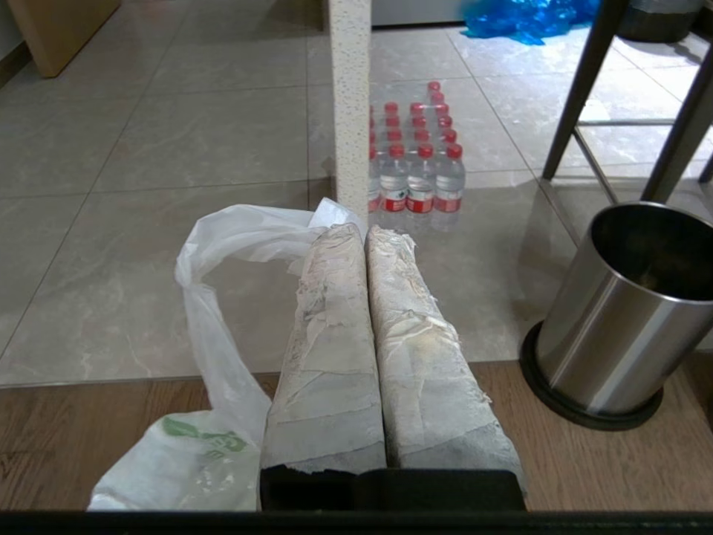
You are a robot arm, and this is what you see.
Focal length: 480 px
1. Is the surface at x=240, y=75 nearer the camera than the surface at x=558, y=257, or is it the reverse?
the surface at x=558, y=257
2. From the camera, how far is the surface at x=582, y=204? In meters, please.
1.240 meters
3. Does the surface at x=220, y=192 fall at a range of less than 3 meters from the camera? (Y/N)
Y
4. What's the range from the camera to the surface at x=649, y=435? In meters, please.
0.809 meters
